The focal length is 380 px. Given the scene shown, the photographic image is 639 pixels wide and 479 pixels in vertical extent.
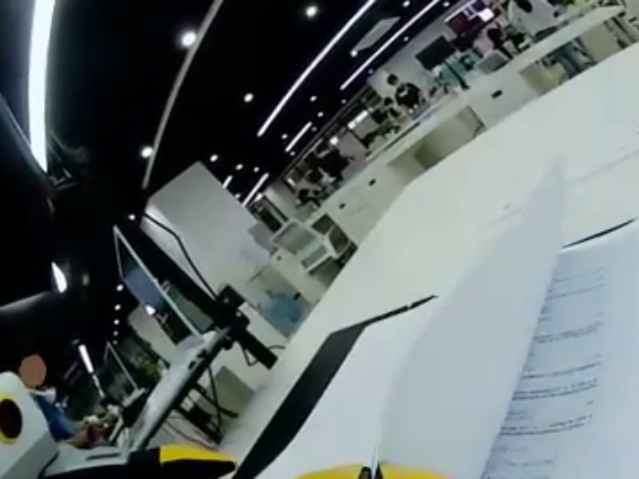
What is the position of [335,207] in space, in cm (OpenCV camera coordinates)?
(12.9, -26.6, 310.3)

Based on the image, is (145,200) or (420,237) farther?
(145,200)

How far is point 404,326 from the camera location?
1.288ft

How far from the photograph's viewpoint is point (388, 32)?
5637 millimetres

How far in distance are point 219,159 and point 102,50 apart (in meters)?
3.134

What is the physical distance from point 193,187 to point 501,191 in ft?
16.082

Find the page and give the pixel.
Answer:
(492, 348)

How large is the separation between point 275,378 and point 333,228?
281.0 centimetres

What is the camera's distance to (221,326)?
0.734m

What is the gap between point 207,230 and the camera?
4661 mm

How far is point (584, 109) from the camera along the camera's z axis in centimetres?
49.9

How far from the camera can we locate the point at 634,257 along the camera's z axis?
187 mm

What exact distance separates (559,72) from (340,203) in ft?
10.349

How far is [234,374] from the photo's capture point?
187.8 centimetres

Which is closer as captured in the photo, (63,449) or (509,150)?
(63,449)

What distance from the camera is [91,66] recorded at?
8.275 ft

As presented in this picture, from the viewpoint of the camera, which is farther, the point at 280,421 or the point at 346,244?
the point at 346,244

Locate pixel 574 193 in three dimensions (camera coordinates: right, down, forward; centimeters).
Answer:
(26.4, -6.0, 33.1)
